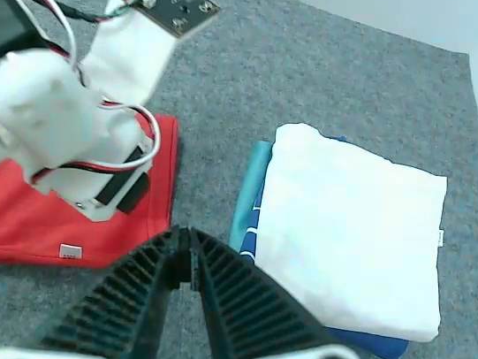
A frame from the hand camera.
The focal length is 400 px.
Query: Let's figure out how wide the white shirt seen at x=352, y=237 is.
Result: ~5.8 inches
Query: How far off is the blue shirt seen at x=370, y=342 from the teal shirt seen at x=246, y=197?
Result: ~6.1 inches
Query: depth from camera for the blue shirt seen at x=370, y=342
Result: ~12.5 inches
